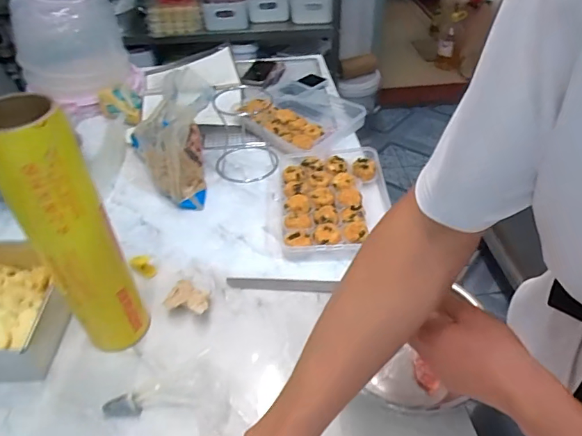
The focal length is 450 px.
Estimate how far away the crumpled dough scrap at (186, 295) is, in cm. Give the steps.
Opposite edges: (164, 299), (209, 299)
Physical size ≈ 7.1 cm
Size in pixels = 209 - 164 = 45 px
Depth = focal length * physical size / size in pixels = 450 * 7.1 / 45 = 71.0 cm
